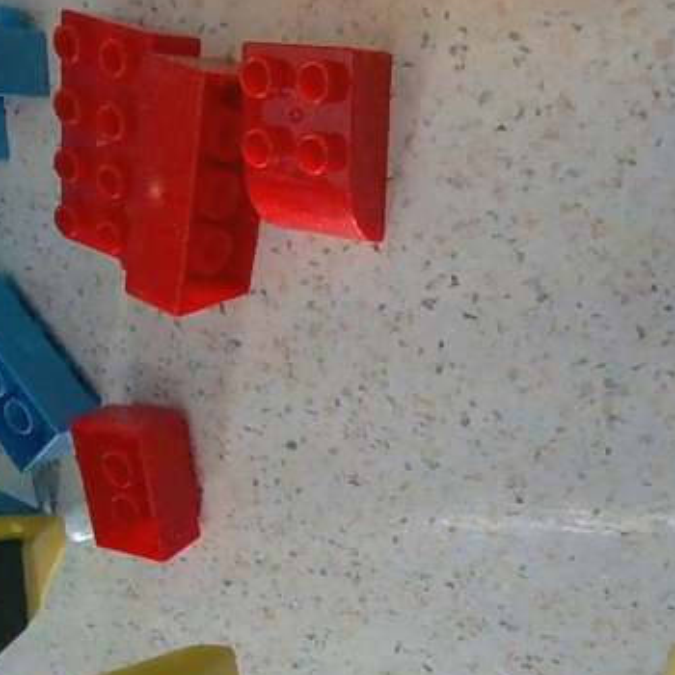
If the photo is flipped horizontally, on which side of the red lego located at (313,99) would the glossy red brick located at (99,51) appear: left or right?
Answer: right
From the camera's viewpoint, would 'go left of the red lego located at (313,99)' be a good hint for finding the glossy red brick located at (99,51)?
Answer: yes
